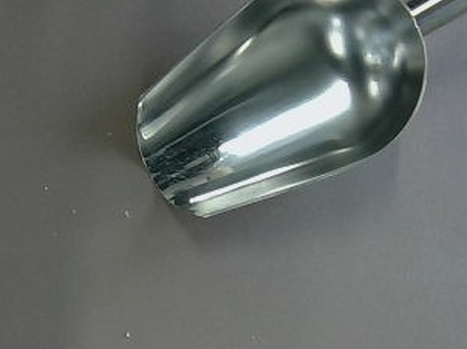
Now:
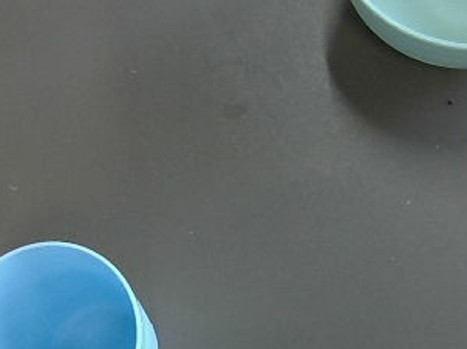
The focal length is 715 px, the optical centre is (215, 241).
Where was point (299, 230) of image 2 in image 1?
out of view
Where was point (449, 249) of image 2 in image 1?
out of view
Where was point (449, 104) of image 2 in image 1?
out of view
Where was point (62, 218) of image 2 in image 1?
out of view
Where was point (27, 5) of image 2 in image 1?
out of view
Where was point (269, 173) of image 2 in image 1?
out of view
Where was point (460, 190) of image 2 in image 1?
out of view
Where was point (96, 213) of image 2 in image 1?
out of view
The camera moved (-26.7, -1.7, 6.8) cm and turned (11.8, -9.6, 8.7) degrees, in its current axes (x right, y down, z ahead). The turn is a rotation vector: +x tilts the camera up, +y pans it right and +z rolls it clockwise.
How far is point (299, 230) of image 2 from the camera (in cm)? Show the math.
Match in image 1: out of view, so can't triangulate
Estimated depth ≈ 36.0 cm
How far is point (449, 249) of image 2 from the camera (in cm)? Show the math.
Match in image 1: out of view, so can't triangulate
Estimated depth ≈ 34.8 cm
